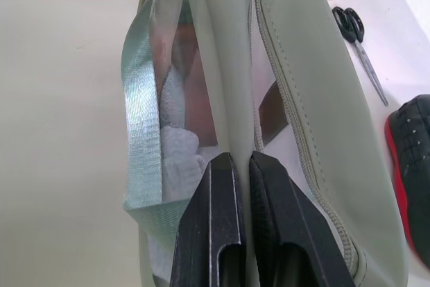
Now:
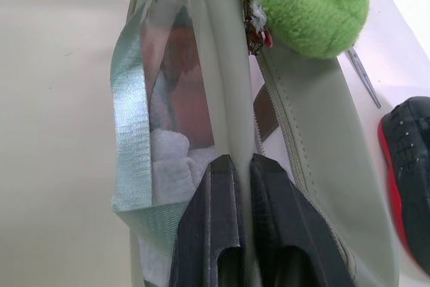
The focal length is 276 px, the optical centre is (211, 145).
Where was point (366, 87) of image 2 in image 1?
[374, 85]
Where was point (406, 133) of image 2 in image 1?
[413, 131]
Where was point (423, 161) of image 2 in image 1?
[429, 159]
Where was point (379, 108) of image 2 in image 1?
[387, 105]
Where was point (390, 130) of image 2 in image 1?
[397, 128]
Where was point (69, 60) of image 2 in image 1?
[80, 54]
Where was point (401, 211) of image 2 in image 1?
[406, 209]
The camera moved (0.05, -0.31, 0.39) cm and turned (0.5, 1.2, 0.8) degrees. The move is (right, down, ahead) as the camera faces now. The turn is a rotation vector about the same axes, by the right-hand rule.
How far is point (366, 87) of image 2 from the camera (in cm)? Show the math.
In image 1: (374, 85)
Lens distortion: small
With the camera's turn undone = (374, 85) rotated by (-0.5, -1.2, -0.8) degrees = (365, 86)
Parallax in x = 365 − 366 = -1 px, too small to triangulate
Depth by eye ≈ 40.6 cm
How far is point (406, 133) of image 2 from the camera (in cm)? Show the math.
In image 1: (413, 131)
Lens distortion: small
With the camera's turn undone = (413, 131) rotated by (-0.5, -1.2, -0.8) degrees = (404, 131)
Parallax in x = 404 − 406 = -2 px, too small to triangulate
Depth by eye ≈ 32.3 cm
